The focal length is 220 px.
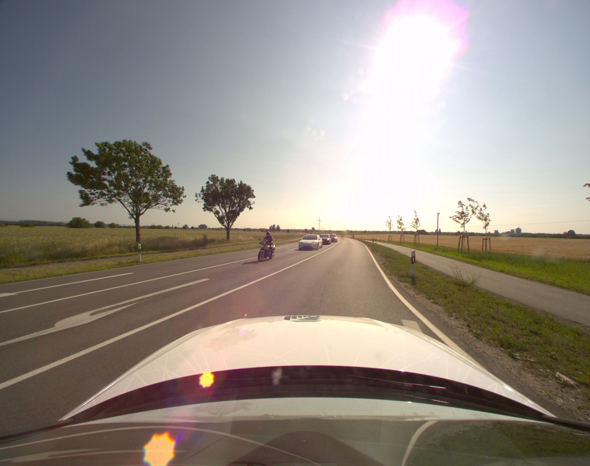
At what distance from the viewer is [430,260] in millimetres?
14709

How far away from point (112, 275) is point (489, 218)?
32404 mm

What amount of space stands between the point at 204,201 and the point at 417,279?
32.2 m

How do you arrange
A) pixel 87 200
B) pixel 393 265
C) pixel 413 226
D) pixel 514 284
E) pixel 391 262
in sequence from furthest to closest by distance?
pixel 413 226 → pixel 87 200 → pixel 391 262 → pixel 393 265 → pixel 514 284

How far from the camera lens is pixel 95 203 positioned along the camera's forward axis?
17871 millimetres

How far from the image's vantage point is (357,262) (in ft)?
38.6

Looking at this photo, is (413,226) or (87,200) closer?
(87,200)

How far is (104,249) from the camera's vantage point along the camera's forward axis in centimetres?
1724

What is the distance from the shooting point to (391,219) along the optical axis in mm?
54572

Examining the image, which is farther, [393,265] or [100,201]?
[100,201]

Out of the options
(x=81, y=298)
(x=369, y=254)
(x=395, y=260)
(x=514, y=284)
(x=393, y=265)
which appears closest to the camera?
(x=81, y=298)

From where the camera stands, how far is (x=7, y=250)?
1468 centimetres

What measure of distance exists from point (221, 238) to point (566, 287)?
37.0 metres

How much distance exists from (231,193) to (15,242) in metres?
19.5

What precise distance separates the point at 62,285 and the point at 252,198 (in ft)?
96.4

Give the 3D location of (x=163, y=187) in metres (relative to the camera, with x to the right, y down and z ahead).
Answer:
(-11.51, -3.69, 18.67)

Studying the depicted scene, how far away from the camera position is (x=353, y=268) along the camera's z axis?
9.61 meters

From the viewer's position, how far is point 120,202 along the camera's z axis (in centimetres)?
1901

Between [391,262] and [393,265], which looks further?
[391,262]

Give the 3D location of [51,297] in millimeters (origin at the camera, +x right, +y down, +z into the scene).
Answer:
(-5894, 1539, 5257)

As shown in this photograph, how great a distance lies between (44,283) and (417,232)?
127 feet

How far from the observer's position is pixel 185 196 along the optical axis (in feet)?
75.1

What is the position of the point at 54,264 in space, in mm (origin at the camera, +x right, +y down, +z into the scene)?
(-14247, 1882, 12870)
